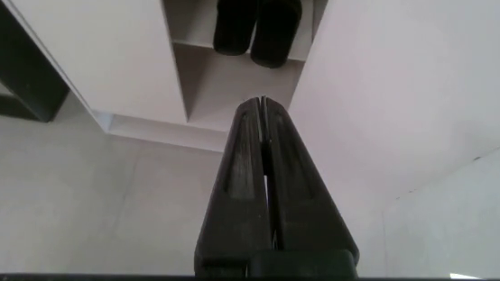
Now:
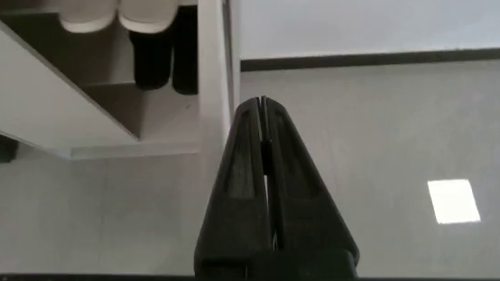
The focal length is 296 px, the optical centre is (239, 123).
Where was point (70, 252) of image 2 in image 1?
[83, 226]
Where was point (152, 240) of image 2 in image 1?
[171, 231]
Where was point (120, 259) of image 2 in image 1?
[133, 245]
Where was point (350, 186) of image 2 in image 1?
[396, 217]
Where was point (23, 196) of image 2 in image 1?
[50, 160]
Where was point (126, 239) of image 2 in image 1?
[145, 224]
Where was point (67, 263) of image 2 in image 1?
[76, 237]
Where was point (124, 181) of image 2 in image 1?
[156, 164]
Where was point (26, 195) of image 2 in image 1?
[53, 160]
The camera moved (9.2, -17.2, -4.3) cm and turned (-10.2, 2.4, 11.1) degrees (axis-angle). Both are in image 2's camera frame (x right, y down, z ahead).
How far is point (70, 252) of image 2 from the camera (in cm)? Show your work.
Same point in image 1: (83, 226)
Lens distortion: small
Corrected for the turn = (83, 226) rotated by (10.2, -2.4, -11.1) degrees = (93, 199)
Parallax in y = 199 − 252 = -53 px
Pixels from centre = 199 − 123 = 76 px
Depth = (focal length × move down − pixels from centre × move ahead) ÷ parallax = (296 × (-17.2) − 76 × (-4.3)) ÷ (-53) = (-5091.2 − (-326.8)) ÷ (-53) = -4764.4 ÷ (-53) = 89.9 cm
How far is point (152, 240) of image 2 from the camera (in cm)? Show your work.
Same point in image 1: (171, 231)
Lens distortion: small
Corrected for the turn = (171, 231) rotated by (10.2, -2.4, -11.1) degrees = (178, 187)
Parallax in y = 187 − 240 = -53 px
Pixels from centre = 187 − 123 = 64 px
Depth = (focal length × move down − pixels from centre × move ahead) ÷ parallax = (296 × (-17.2) − 64 × (-4.3)) ÷ (-53) = (-5091.2 − (-275.2)) ÷ (-53) = -4816 ÷ (-53) = 90.9 cm
